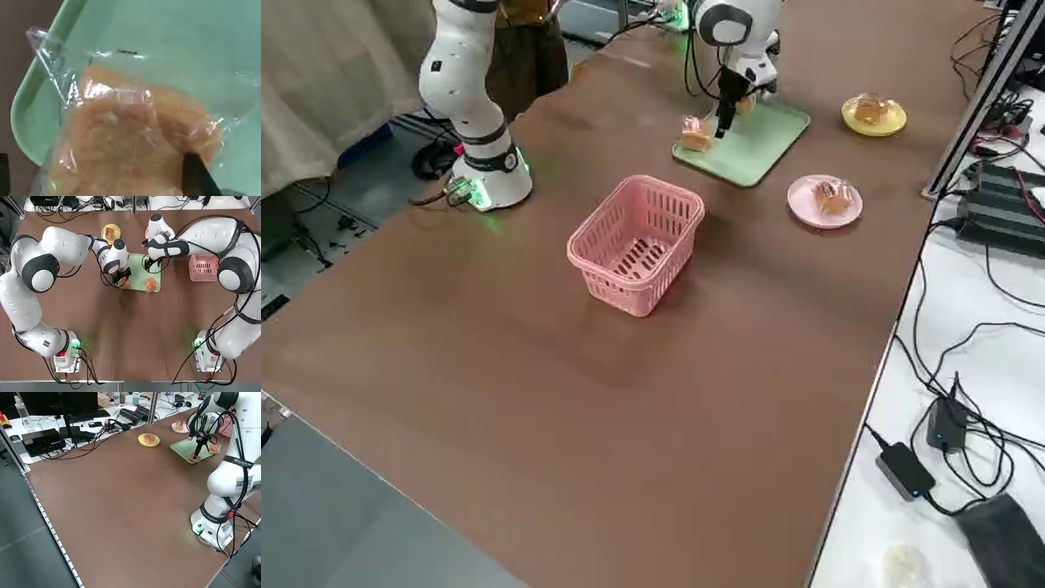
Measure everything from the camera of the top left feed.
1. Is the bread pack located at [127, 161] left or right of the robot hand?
right
